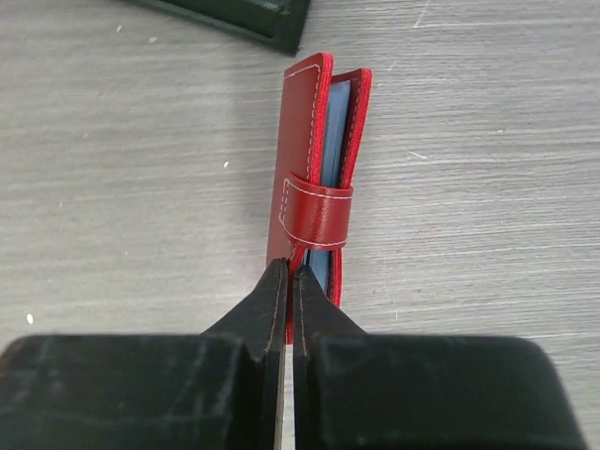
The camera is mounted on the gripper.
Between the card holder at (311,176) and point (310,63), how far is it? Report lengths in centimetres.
3.9 cm
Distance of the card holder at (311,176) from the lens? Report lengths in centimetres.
13.0 cm
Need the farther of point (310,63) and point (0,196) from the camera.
Point (0,196)
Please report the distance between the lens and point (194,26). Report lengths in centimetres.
24.7 cm
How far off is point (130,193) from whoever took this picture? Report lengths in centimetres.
25.7 cm
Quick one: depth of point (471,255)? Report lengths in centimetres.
27.8 cm
